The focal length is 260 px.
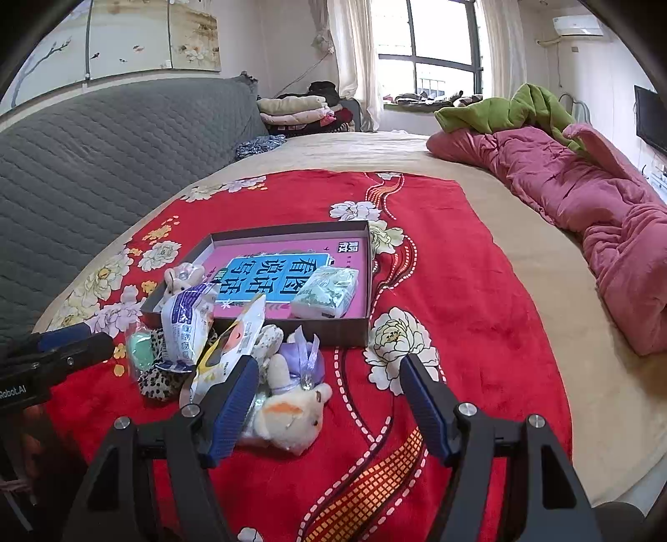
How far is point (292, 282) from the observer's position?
34.1 centimetres

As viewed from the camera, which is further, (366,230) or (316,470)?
(366,230)

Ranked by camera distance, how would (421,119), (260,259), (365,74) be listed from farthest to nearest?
(421,119) > (365,74) > (260,259)

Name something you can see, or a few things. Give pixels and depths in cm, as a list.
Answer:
- lilac organza pouch [302, 355]: 20.6 cm

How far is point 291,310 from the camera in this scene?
10.96 inches

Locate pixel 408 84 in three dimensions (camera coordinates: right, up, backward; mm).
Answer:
(1008, 2694, -2397)

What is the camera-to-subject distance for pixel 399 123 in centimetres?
226.6

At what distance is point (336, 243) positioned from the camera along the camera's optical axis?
0.411 metres

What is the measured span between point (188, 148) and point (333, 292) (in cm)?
109.4

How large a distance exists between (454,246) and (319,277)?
230 mm

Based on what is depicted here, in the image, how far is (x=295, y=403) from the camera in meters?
0.171

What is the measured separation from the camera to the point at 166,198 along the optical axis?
799 millimetres

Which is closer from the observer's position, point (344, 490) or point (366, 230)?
point (344, 490)

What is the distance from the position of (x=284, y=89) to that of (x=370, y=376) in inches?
108.68

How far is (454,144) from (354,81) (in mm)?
1902

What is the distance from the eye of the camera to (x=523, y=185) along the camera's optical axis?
1.819 feet

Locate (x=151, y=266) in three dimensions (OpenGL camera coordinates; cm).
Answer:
(-35.3, 5.0, -41.4)

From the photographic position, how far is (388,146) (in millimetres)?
1104
